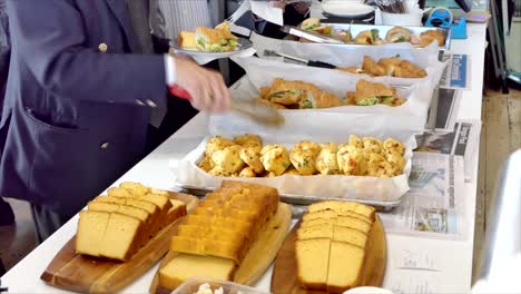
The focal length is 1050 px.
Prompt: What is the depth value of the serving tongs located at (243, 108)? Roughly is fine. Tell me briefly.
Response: 2.2 m.

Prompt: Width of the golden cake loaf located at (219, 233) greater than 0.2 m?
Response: No

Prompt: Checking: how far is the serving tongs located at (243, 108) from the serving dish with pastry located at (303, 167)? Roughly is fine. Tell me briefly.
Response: approx 0.2 m

